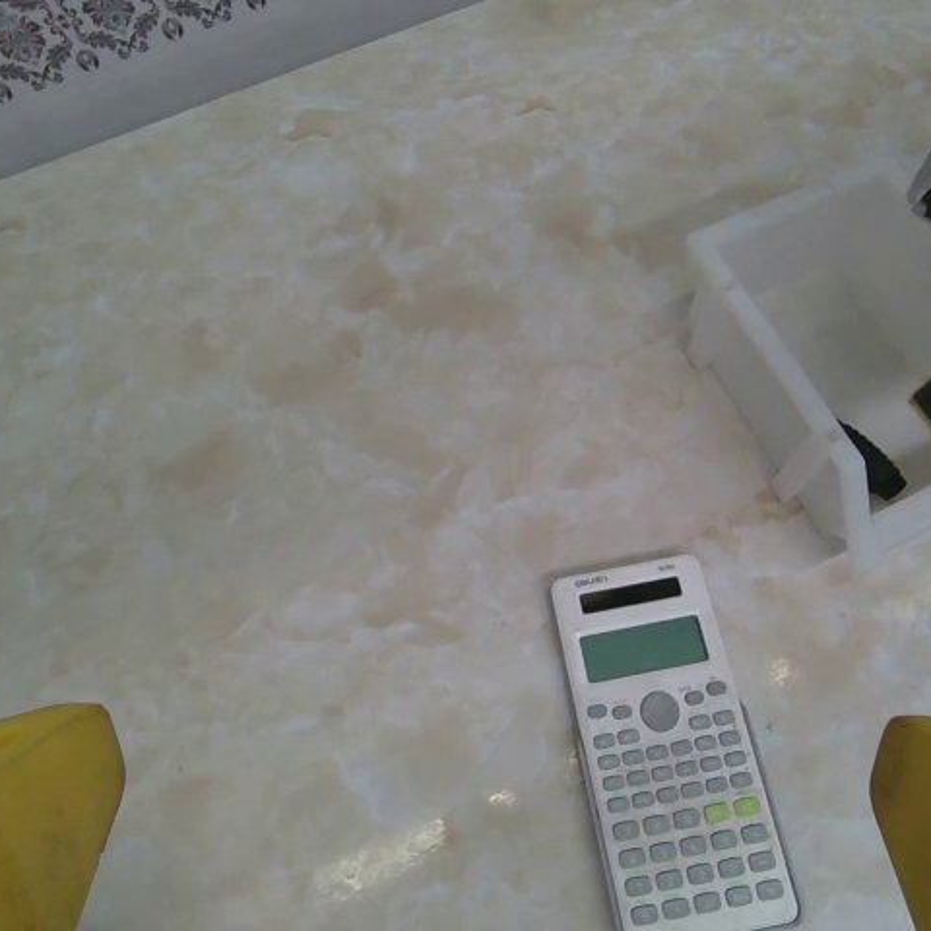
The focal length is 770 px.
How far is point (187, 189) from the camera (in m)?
0.517
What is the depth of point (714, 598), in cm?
39.5
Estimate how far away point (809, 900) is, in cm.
34.2
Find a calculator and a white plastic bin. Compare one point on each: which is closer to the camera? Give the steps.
Calculator: at (693, 858), depth ≈ 34.0 cm
White plastic bin: at (836, 299), depth ≈ 45.3 cm
Compare the depths: 34.0 < 45.3
Answer: calculator
